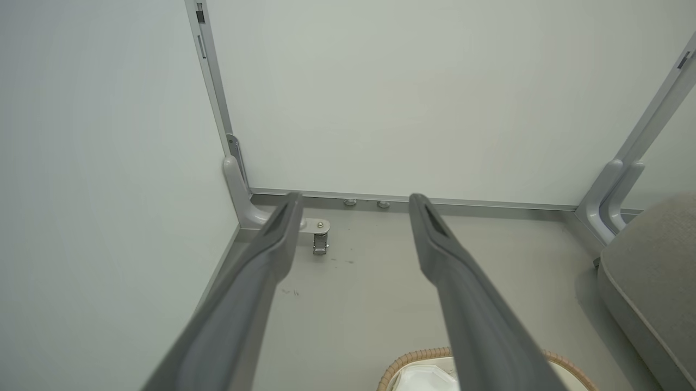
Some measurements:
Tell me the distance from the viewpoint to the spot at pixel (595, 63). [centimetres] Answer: It's 51.5 cm away.
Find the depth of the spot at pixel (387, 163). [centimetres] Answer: I'd say 66.5 cm.
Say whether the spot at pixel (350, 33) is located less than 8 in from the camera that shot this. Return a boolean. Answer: false
